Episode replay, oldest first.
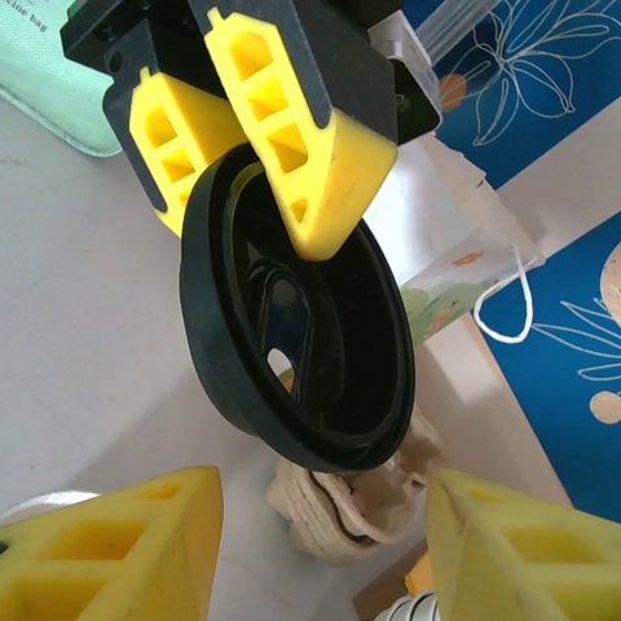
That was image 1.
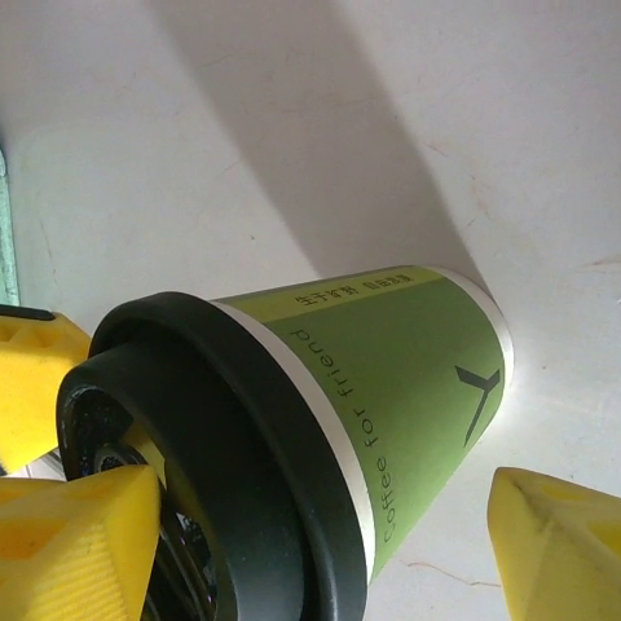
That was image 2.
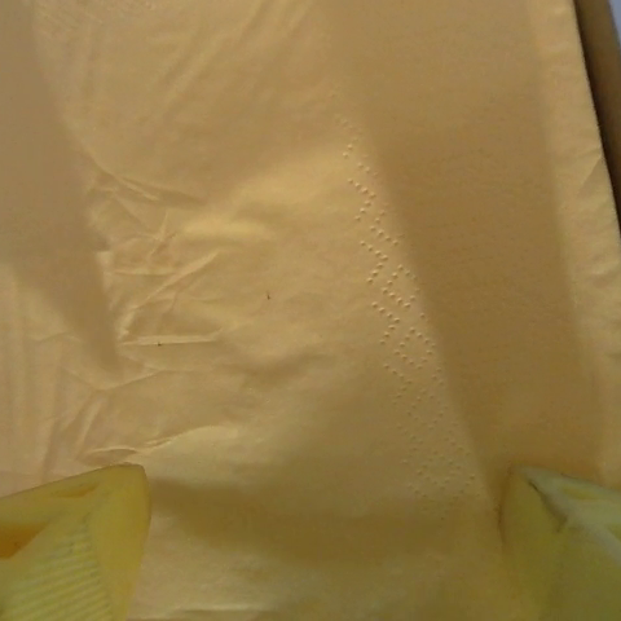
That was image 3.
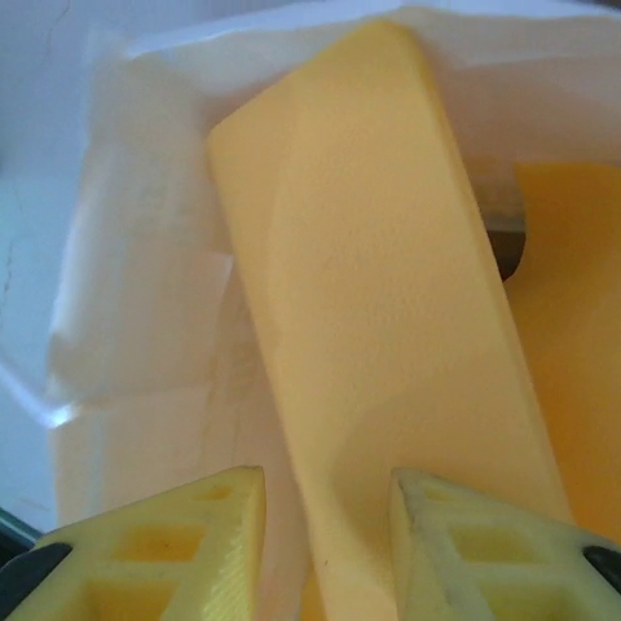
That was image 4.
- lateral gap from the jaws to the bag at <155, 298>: Left 39 mm.
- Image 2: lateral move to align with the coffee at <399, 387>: Right 16 mm.
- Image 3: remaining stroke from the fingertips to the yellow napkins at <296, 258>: 20 mm.
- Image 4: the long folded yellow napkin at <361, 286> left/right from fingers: Right 6 mm.
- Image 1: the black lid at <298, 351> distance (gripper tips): 58 mm.
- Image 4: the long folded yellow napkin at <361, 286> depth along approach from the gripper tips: 21 mm.
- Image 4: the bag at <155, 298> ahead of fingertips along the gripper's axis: 34 mm.
